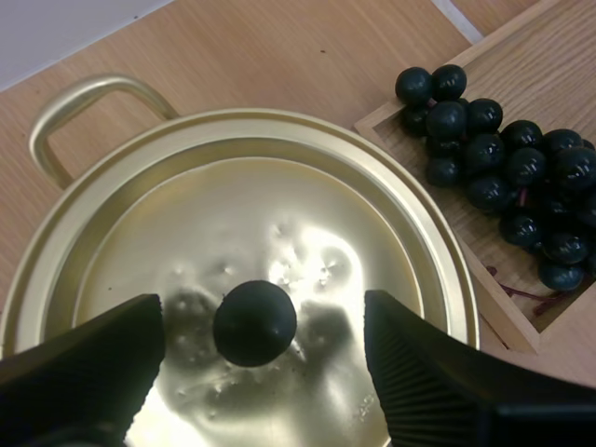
the surface at [571, 169] distance to camera (inches) = 6.7
estimated depth of the surface at [178, 25] (inches) = 9.4
depth reading for the surface at [107, 333] (inches) = 3.5
the black knob near [253, 322] distance from lens (inches) = 4.2
the surface at [473, 231] depth value (inches) = 8.6
the surface at [269, 302] observed depth (inches) = 4.3
the surface at [302, 293] depth from viewpoint (inches) = 5.3
